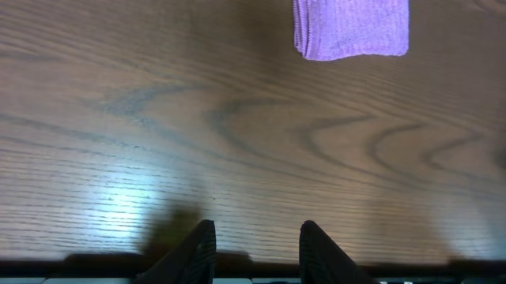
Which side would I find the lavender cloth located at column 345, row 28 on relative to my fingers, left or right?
right

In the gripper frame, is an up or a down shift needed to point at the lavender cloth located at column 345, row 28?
up

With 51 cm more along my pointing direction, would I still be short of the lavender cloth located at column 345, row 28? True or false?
false

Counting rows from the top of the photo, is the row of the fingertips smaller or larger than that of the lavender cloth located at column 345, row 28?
larger

